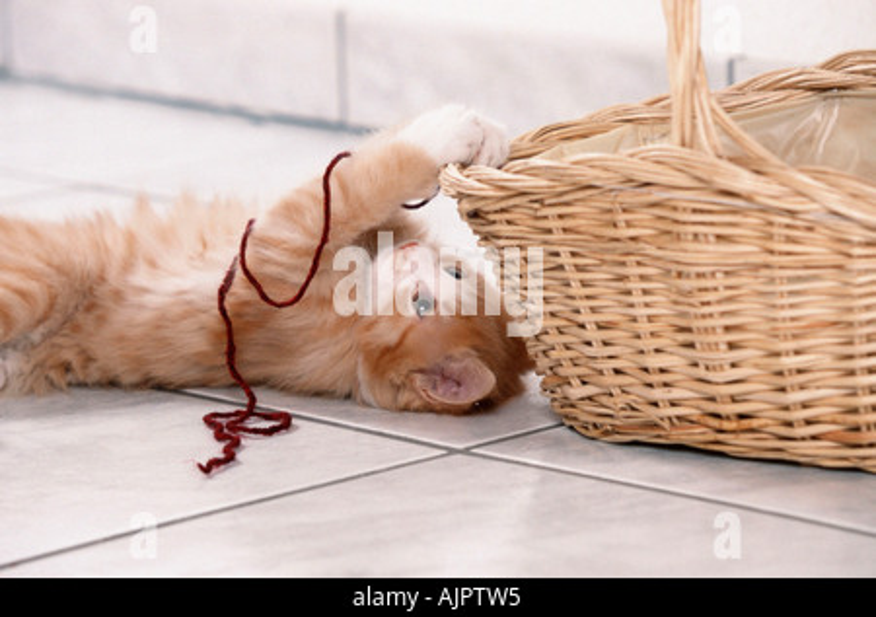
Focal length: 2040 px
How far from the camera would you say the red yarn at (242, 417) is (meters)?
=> 1.022 m
